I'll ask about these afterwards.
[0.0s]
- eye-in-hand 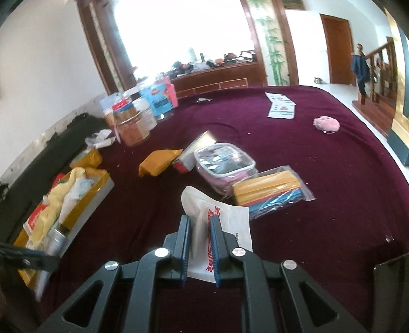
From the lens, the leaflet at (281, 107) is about 40.9 centimeters away.
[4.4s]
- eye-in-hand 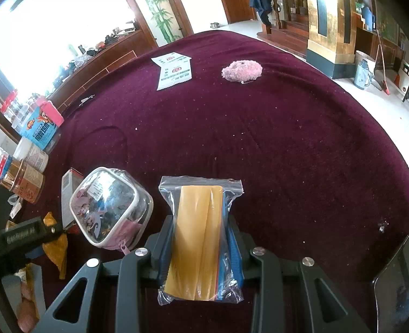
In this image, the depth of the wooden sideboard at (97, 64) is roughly 72.8 centimeters.
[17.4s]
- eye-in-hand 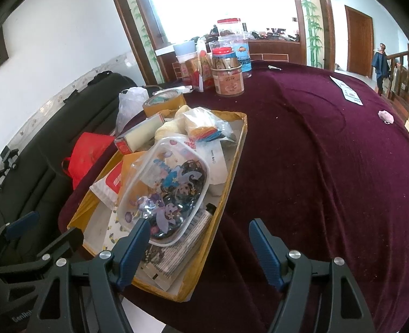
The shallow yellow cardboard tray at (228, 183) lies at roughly 17.8 centimeters from the camera.
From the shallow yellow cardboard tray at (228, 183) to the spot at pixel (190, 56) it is 45.6 centimeters.
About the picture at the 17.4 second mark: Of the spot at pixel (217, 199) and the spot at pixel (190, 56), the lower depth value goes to the spot at pixel (217, 199).
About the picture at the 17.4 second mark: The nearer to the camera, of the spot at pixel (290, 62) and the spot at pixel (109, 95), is the spot at pixel (290, 62).
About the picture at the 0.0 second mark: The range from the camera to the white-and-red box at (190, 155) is 26.8 centimeters.
